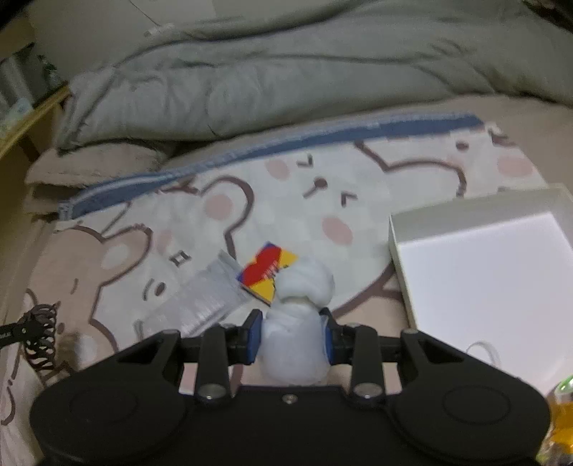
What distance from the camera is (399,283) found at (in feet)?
0.832

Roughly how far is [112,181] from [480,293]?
662 mm

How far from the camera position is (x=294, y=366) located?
0.367 feet

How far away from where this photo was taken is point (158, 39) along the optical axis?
1.760ft

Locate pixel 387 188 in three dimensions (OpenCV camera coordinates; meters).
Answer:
(0.129, -0.078, 0.335)

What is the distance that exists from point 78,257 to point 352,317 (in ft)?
1.656

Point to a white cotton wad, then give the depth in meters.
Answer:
(299, 315), 0.122 meters

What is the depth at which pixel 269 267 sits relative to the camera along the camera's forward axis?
0.287m

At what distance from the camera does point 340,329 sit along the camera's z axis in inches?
4.15

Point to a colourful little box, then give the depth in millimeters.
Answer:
(263, 274), 284 millimeters

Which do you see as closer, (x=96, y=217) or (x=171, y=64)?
(x=96, y=217)

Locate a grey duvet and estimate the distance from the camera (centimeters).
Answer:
(287, 79), 48.1 centimeters

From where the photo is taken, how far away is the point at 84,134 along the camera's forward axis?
423 millimetres

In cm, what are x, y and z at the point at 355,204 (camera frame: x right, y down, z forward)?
(8.2, -5.6, 33.5)

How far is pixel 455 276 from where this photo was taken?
0.786 ft

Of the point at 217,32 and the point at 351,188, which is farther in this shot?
the point at 217,32

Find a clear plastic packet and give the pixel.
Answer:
(206,299)

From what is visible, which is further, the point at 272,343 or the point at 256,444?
the point at 272,343

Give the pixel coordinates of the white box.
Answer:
[401, 258]

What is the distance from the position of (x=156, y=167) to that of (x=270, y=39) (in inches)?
17.22

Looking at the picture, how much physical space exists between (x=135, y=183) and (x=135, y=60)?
17.15 inches

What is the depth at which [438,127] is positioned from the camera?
15.29 inches
